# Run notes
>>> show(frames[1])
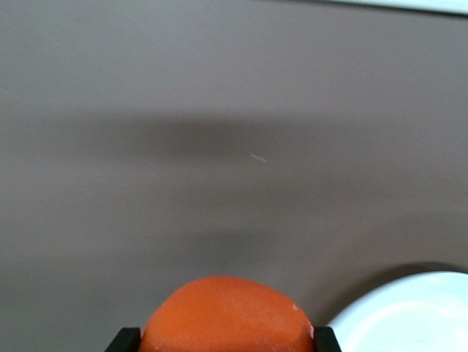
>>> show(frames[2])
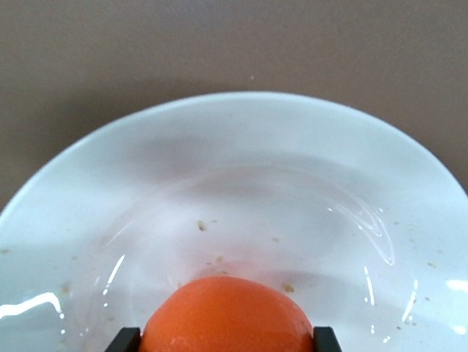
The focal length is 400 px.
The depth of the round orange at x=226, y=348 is 13cm.
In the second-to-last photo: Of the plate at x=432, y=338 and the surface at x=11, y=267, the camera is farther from the plate at x=432, y=338.
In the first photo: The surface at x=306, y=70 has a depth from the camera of 29cm.
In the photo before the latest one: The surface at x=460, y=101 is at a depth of 32cm.
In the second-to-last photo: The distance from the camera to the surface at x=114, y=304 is 33cm.
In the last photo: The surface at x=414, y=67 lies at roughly 17cm from the camera.
